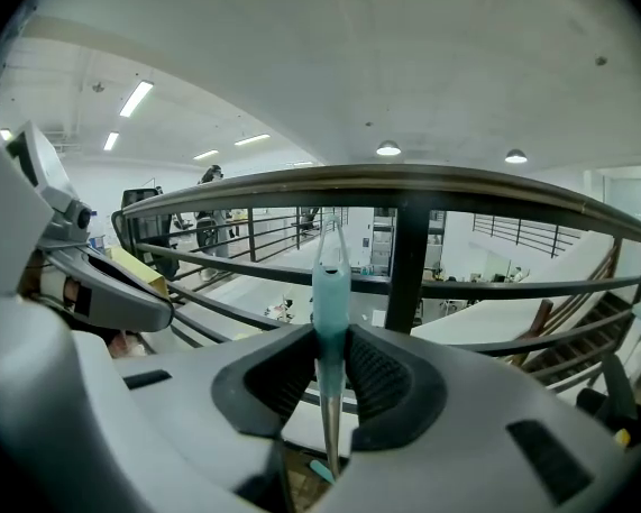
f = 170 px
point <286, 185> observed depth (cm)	32.2
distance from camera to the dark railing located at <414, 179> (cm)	24.4
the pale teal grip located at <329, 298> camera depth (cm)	9.6
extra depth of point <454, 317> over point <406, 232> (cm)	147.4
